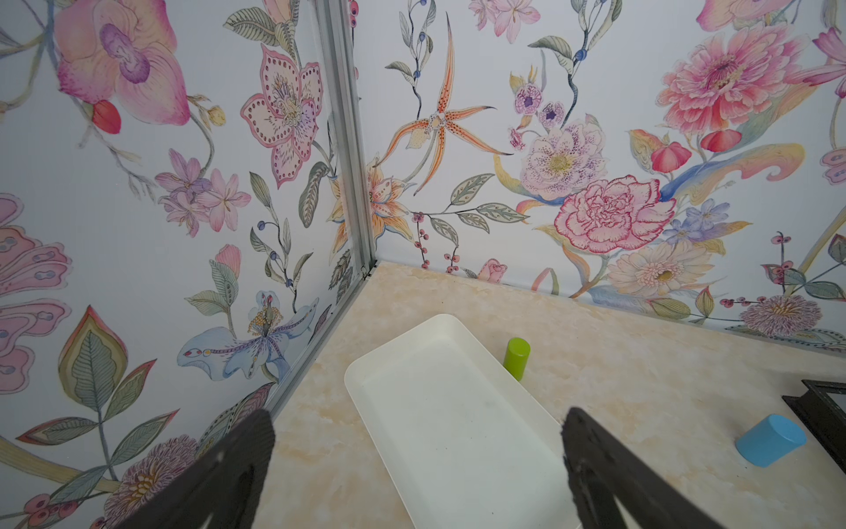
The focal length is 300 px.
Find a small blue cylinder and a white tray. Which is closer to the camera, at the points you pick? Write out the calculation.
Small blue cylinder: at (759, 445), depth ≈ 33.5 cm
White tray: at (465, 436), depth ≈ 36.9 cm
Comparison: 33.5 < 36.9
Answer: small blue cylinder
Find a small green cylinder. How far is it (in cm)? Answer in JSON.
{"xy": [518, 351], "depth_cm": 39.8}
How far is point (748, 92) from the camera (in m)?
0.354
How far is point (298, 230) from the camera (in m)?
0.463
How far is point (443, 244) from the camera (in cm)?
61.0
